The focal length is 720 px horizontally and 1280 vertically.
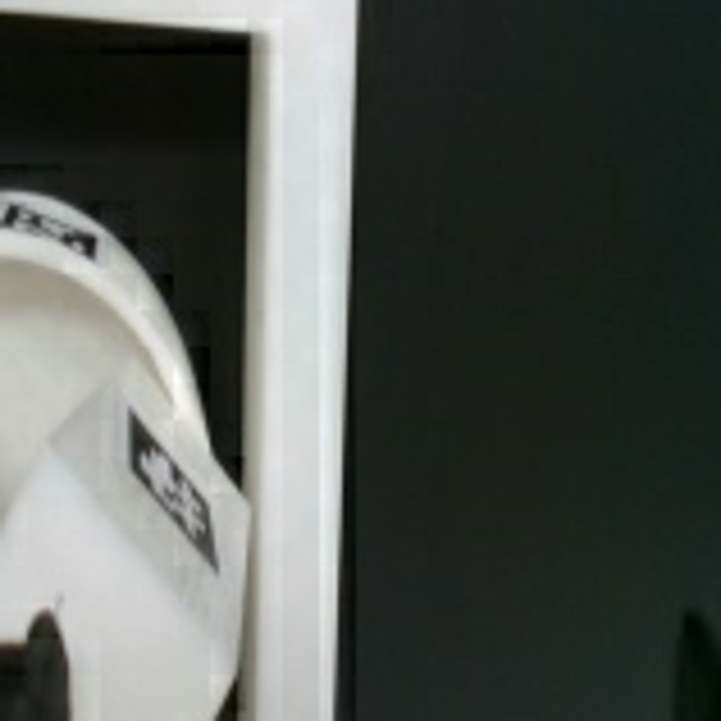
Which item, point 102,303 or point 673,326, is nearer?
point 102,303

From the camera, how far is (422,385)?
0.213 meters

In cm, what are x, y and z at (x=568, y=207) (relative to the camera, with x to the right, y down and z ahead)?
(6.2, -2.6, 21.8)

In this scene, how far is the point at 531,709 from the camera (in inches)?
9.57

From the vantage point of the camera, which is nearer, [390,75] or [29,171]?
[29,171]

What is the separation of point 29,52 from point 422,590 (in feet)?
0.456

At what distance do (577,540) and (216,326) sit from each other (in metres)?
0.123

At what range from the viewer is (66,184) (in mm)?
177

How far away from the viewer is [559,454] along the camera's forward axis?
231mm

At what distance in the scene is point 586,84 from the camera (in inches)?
8.42

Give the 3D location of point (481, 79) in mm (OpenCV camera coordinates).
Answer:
(34, -45, 204)

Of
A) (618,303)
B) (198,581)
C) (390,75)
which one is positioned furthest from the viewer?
(618,303)

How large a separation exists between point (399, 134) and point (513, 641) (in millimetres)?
101

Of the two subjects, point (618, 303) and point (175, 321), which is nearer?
point (175, 321)

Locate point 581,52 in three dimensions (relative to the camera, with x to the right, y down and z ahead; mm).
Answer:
(64, -51, 212)

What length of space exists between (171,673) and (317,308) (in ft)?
0.233

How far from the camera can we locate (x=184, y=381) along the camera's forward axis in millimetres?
170

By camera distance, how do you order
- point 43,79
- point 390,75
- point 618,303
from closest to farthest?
point 43,79
point 390,75
point 618,303

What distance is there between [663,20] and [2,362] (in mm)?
192

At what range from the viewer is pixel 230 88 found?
0.606ft

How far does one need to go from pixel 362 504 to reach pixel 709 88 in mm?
129

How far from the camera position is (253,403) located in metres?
0.174

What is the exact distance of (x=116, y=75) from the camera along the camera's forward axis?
176mm
